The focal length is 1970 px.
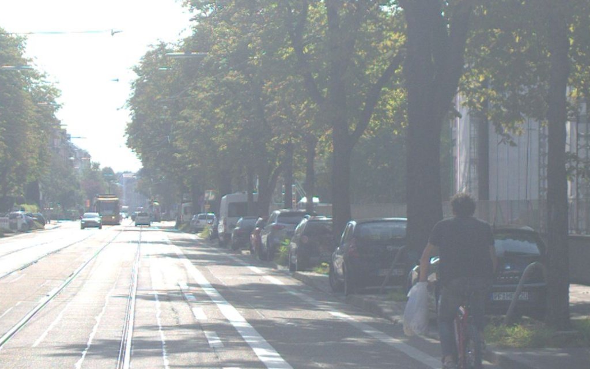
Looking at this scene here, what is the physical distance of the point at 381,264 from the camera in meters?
38.2

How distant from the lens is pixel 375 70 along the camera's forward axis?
4900cm

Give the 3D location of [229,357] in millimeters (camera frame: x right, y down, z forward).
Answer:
(-679, 1776, 20340)

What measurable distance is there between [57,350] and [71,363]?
1.75 meters

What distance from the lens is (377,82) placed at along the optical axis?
47611 millimetres

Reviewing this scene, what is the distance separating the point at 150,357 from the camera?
20.4 m

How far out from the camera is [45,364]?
63.3 feet

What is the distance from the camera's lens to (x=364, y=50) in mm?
46142

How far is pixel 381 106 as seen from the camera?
47524mm

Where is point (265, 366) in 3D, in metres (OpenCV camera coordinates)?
(-0.29, 1.76, 19.16)

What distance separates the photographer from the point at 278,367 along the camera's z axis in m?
19.2

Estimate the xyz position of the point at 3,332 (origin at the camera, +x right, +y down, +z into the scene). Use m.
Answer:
(-3.57, 1.80, 24.04)

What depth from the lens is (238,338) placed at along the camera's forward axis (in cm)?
2339
